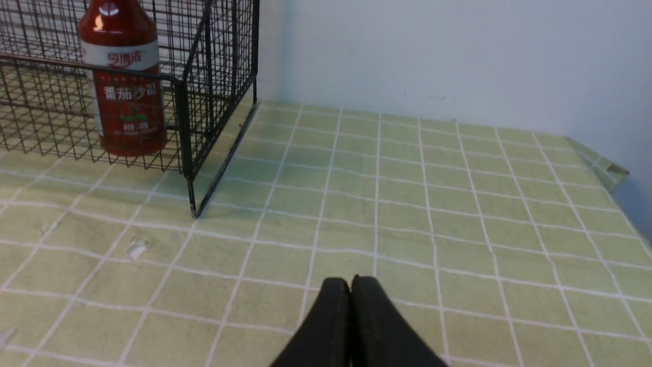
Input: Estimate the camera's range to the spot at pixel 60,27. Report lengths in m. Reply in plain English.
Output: Along the camera's viewing axis, the spot at pixel 60,27 is 0.559 m out.
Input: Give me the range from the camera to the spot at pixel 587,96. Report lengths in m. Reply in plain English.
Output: The spot at pixel 587,96 sits 0.571 m from the camera.
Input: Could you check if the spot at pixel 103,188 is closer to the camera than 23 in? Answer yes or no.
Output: Yes
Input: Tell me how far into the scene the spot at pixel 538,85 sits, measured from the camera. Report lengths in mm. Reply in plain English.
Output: Seen from the camera, the spot at pixel 538,85 lies at a depth of 566 mm.
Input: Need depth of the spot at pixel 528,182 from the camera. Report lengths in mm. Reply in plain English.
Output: The spot at pixel 528,182 is at a depth of 497 mm.
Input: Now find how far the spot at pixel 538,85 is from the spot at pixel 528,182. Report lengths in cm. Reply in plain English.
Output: In the real scene, the spot at pixel 528,182 and the spot at pixel 538,85 are separated by 14.3 cm, point to point.
